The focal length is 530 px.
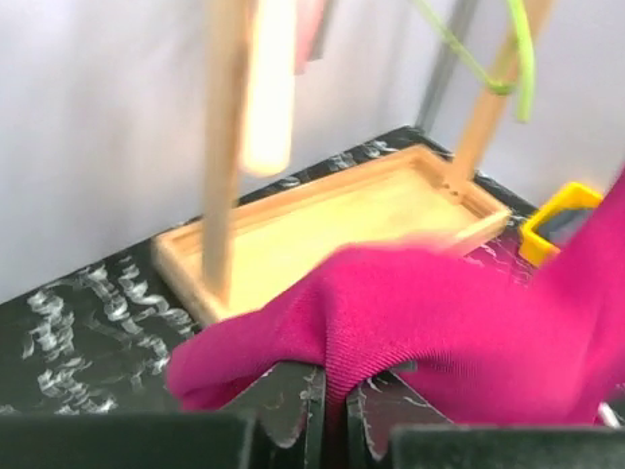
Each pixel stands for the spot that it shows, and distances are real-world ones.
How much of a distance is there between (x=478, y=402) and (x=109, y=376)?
0.598m

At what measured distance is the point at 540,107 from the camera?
1032 mm

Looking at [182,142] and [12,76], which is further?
[182,142]

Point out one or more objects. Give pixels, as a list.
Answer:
- skirt [520,326]

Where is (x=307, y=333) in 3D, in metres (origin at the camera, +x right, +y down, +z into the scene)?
(-0.001, 0.021, 0.111)

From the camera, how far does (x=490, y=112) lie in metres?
0.876

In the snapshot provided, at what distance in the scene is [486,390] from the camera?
0.135 meters

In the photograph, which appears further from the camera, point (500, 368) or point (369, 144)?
point (369, 144)

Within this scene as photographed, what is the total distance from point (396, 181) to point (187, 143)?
0.432 m

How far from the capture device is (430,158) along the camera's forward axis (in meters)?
1.042

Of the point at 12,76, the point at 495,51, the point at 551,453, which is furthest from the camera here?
the point at 495,51

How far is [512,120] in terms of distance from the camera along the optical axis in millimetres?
1086

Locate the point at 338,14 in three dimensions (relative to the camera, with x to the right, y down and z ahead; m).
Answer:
(0.042, -0.340, 0.828)

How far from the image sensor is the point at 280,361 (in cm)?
10.7

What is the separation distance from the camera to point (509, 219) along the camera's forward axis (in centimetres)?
101.2

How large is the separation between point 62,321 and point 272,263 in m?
0.298

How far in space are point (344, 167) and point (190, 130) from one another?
37.2 cm

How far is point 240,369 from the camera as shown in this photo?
0.383ft
